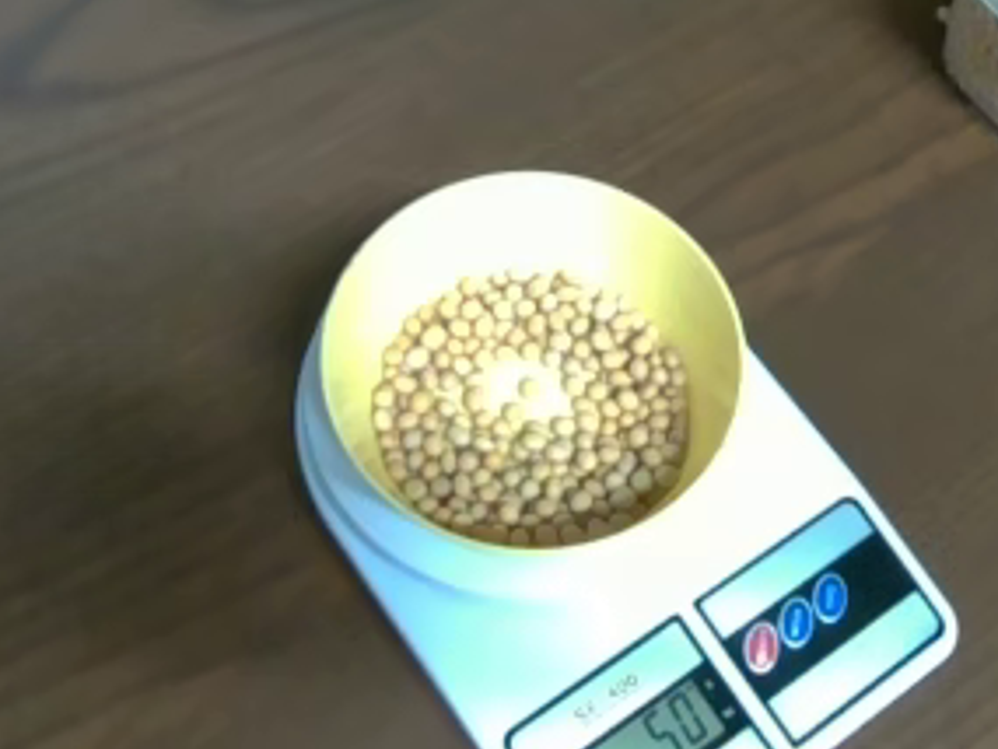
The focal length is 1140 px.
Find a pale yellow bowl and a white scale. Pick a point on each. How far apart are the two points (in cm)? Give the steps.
Pale yellow bowl: pixel (520, 222), depth ≈ 35.2 cm
White scale: pixel (649, 691), depth ≈ 35.1 cm
Gap in the image plane ≈ 15.0 cm
Depth gap = 35.2 - 35.1 = 0.1 cm
Total distance = √(gap in the image plane² + depth gap²) = √(15.0² + 0.1²) = 15.0 cm
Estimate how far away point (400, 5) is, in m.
0.469
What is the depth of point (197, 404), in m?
0.391
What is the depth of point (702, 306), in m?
0.342
